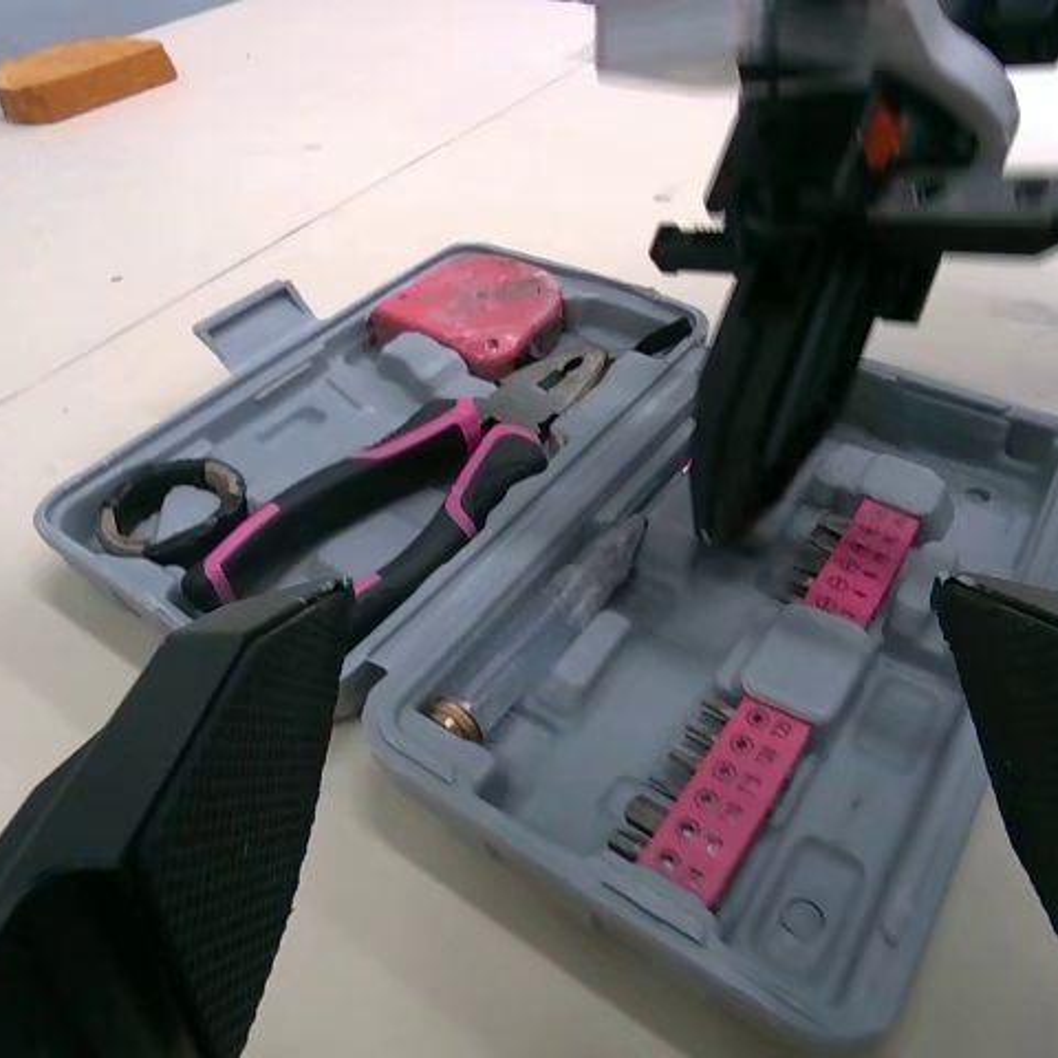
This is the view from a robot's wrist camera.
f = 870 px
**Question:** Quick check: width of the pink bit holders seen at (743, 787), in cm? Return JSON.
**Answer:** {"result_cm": 1.6}

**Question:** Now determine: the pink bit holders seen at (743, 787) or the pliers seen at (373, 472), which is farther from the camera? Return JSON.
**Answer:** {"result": "pliers"}

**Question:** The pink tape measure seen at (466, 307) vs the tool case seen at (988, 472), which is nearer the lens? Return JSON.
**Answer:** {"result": "tool case"}

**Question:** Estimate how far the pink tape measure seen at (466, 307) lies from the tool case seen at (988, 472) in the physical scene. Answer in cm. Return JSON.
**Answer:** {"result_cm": 18.4}

